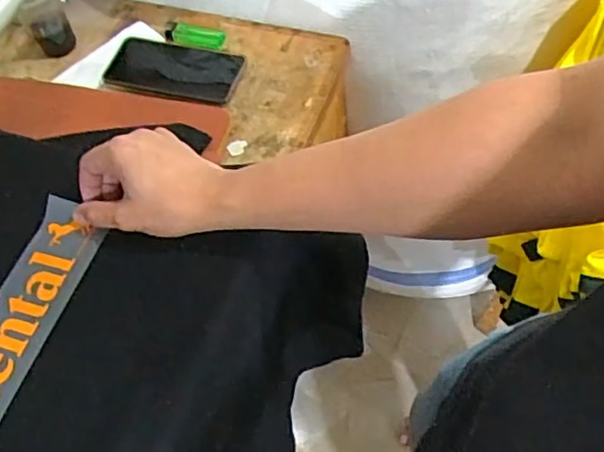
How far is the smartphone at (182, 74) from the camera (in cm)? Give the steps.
Opposite edges: (111, 60), (237, 81)
True span parallel to the image plane ≈ 15.2 cm
Span in the image = √((237 - 111)² + (81 - 60)²) = 128 px
Focal length ≈ 630 px
Distance from the camera = focal length × true span / span in the image = 630 × 15.2 / 128 = 74.8 cm
